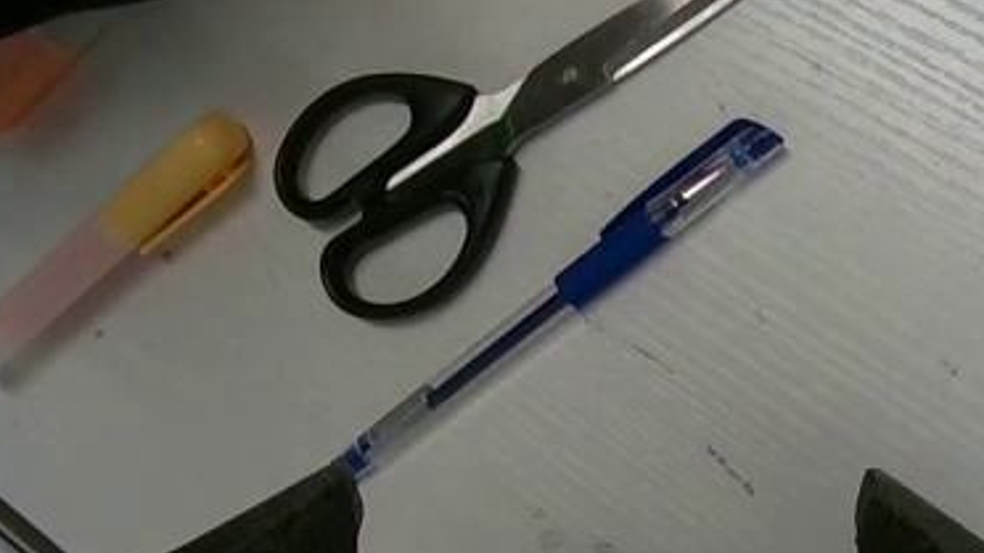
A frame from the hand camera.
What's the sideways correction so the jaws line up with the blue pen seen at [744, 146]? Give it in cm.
right: 2.8

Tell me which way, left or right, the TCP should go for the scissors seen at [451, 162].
left

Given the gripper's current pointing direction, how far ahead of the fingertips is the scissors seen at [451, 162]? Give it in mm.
130

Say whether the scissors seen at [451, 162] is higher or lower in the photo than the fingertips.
higher

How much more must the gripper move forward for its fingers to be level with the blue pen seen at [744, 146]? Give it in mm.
115

